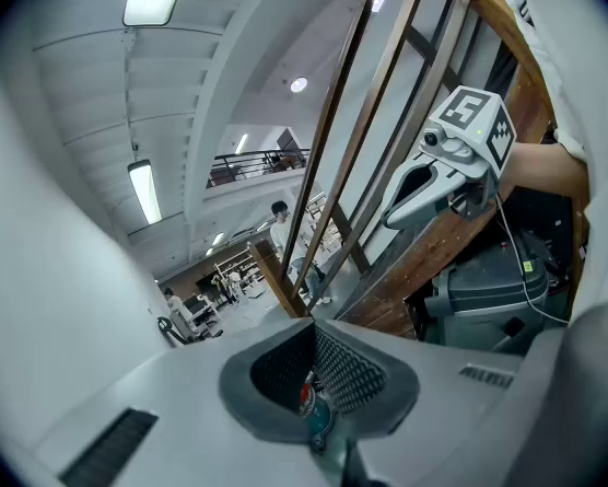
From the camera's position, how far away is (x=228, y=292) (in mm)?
6021

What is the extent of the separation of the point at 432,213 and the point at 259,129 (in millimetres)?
6542

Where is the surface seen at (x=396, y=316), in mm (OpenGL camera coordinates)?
(609, -494, -951)

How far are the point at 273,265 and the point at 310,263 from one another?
18.97 inches

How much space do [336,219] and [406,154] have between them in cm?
194.1

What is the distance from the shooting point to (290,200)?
4.538 metres

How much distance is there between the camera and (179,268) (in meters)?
5.577

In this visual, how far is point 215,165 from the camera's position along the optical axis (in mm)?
3560

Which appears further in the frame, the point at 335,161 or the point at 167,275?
the point at 167,275

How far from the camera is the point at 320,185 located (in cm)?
246.6

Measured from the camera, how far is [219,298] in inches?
239.26

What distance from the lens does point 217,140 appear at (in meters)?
1.410

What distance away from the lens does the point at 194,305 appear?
5068mm

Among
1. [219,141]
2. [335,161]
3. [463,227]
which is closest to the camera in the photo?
[463,227]

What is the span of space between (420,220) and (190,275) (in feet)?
24.391

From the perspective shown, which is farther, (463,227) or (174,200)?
(174,200)

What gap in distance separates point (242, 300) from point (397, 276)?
618.4 cm

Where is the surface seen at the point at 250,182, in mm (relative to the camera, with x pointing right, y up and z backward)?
(-1269, 1451, -3696)

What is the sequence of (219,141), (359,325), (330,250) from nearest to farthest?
(359,325)
(219,141)
(330,250)

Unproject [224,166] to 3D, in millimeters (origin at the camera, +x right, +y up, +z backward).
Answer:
(-2050, 1951, -3793)

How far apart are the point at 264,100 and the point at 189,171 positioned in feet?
14.166

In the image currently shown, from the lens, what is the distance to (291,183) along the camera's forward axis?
180.87 inches

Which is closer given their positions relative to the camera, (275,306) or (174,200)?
(174,200)
